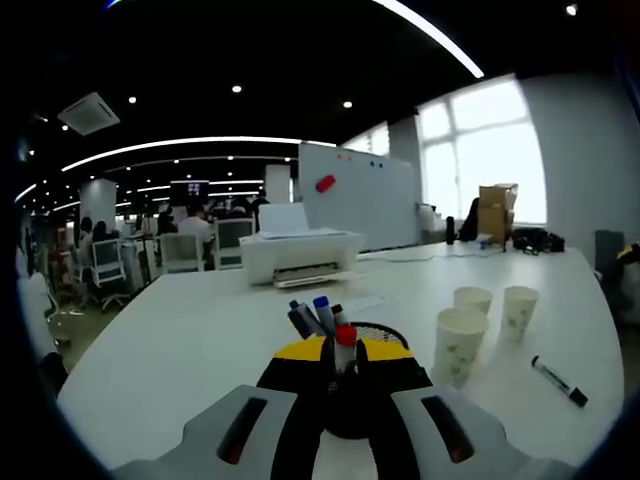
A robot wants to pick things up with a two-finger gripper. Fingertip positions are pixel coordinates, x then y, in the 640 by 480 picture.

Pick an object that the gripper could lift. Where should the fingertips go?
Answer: [[427, 335], [490, 344]]

